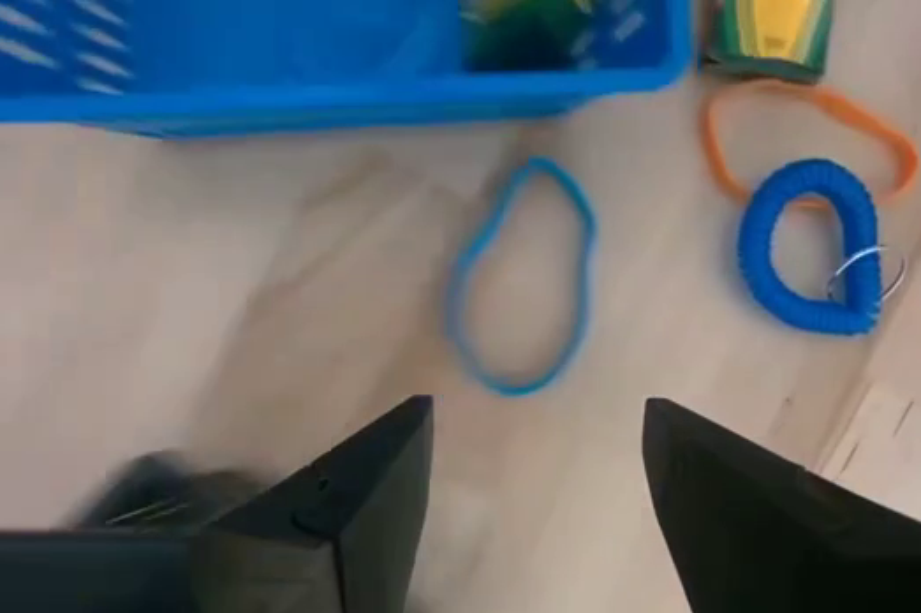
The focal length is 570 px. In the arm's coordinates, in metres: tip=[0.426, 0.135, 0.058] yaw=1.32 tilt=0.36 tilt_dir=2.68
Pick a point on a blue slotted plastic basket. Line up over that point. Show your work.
Blue slotted plastic basket: pixel (145, 67)
Going straight down, the gripper lands at: (512, 379)
Offset right in the picture ≈ -0.107 m
Offset up in the picture ≈ 0.092 m
Picture right, in the arm's axes = (cos(yaw), sin(yaw)) = (cos(1.32), sin(1.32)) = (0.248, 0.969)
Picture up, in the arm's axes = (-sin(yaw), cos(yaw)) = (-0.969, 0.248)
Move = offset right × picture right + offset up × picture up = -0.107 × (0.248, 0.969) + 0.092 × (-0.969, 0.248) = (-0.116, -0.081) m
Goal = tip + move = (0.426, 0.135) + (-0.116, -0.081) = (0.310, 0.054) m
Length of the move = √((-0.116)² + (-0.081)²) = 0.141 m
Lined up already (within 0.02 m)? 0.141 ≥ 0.02, so no
